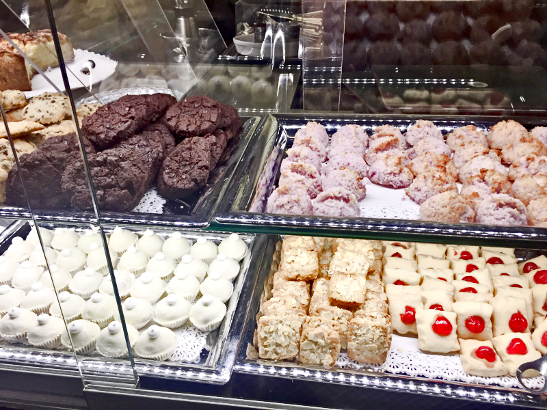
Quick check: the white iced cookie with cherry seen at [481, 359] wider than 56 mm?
Nope
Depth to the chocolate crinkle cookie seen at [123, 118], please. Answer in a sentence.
It's 680 mm away.
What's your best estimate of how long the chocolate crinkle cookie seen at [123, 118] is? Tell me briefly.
102 mm.
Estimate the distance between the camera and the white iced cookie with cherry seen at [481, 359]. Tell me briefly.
591 mm from the camera.
